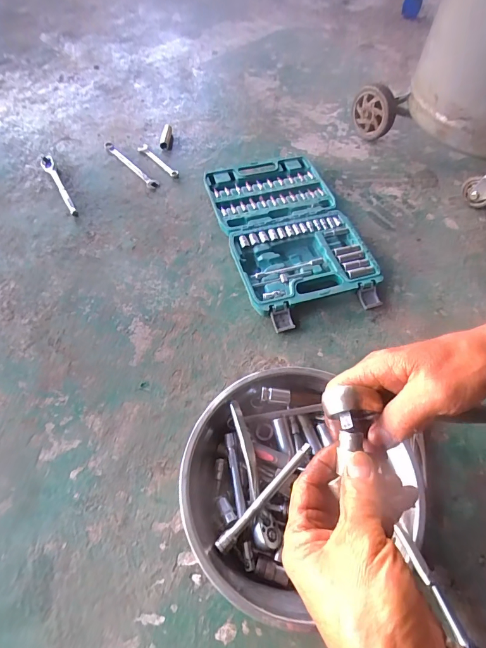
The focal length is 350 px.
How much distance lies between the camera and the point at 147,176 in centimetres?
78.5

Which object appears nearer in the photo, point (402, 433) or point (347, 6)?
point (402, 433)

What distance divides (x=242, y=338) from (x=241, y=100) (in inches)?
27.49

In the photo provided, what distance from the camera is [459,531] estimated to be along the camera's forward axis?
454mm

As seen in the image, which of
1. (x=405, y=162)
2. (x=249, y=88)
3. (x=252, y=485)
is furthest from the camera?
(x=249, y=88)

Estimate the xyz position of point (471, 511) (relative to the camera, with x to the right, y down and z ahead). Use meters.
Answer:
(0.298, 0.245, 0.463)

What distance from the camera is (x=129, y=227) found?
0.71 m

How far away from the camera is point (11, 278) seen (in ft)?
2.08

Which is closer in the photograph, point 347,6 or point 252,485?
point 252,485

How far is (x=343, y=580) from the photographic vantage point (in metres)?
0.18

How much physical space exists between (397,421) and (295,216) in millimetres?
549

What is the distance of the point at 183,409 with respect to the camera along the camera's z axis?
528 millimetres

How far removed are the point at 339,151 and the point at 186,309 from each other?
575mm

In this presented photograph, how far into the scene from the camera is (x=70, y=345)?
57.5 cm

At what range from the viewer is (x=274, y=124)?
2.959ft

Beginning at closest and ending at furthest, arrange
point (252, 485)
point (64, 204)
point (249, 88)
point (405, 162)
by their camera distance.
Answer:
point (252, 485)
point (64, 204)
point (405, 162)
point (249, 88)

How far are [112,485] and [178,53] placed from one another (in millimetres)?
1176

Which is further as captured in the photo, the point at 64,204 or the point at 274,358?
the point at 64,204

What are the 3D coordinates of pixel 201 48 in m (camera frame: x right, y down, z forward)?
(-0.128, -0.853, 1.098)

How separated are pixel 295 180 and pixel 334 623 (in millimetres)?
761

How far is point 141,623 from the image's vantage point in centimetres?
39.9

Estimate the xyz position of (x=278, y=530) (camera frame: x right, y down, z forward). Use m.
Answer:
(0.040, 0.236, 0.405)

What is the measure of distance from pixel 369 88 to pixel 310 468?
90.2cm
